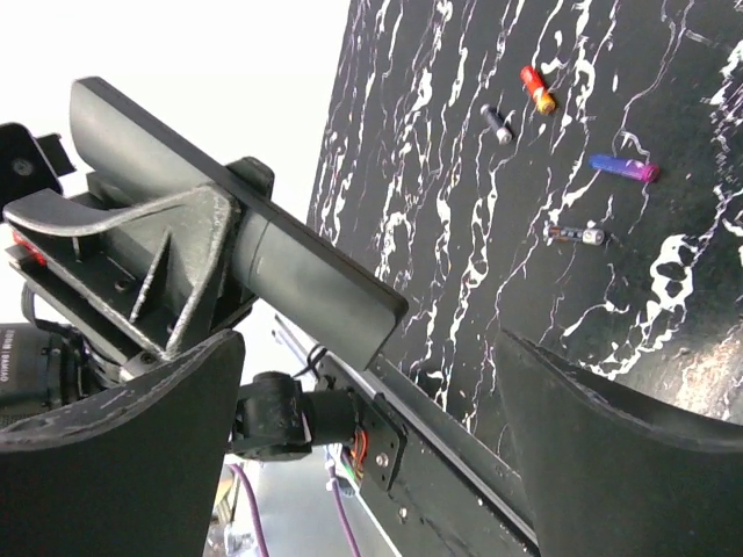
- How far should you strafe to line up with the remote control at pixel (267,250)? In cm, please.
- Left 3.6 cm.
- Along the gripper's pointing direction, how far is the fingertip plane from the remote control at pixel (267,250)? In cm, please.
- 3.0 cm.
